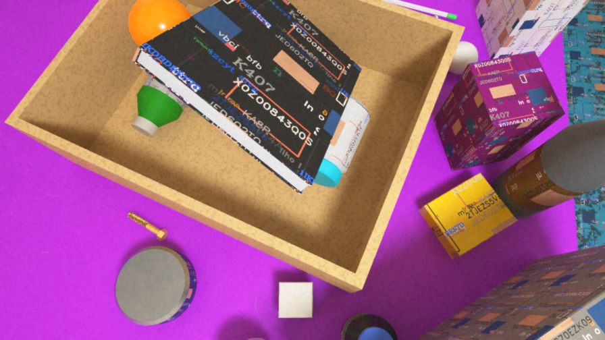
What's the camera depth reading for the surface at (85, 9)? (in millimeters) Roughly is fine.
599 millimetres
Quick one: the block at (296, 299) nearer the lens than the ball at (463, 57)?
yes
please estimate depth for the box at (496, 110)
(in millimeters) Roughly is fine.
372 millimetres
